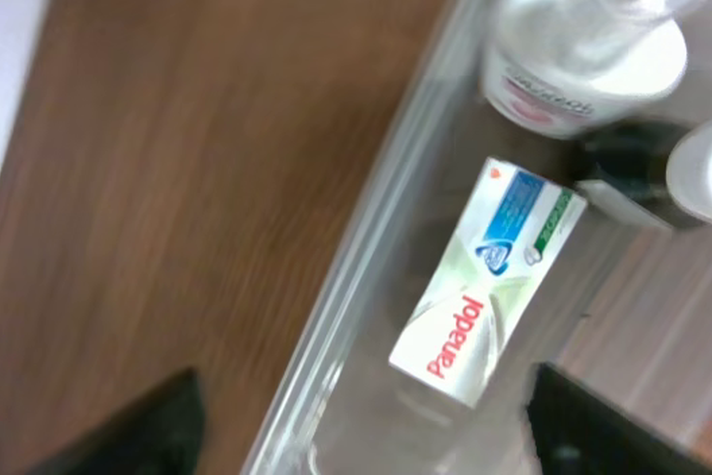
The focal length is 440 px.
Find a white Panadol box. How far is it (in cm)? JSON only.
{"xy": [521, 216], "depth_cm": 21.0}
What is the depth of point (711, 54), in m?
0.21
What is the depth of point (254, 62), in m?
0.27
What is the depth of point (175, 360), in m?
0.30
